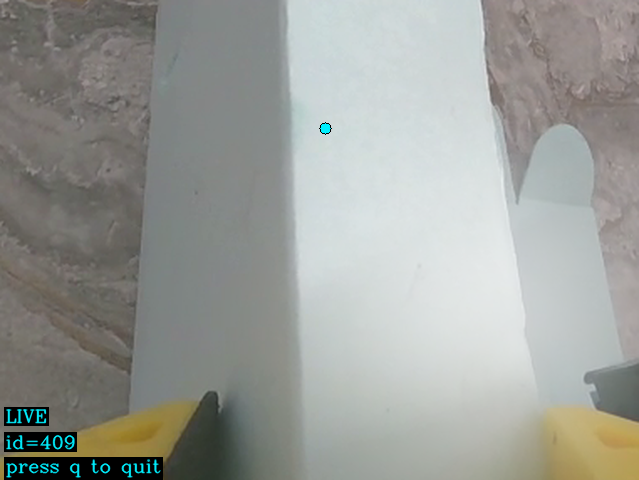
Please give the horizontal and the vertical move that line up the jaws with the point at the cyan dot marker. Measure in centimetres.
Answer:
0.7 left, 4.2 up
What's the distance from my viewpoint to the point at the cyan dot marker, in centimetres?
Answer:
8.8
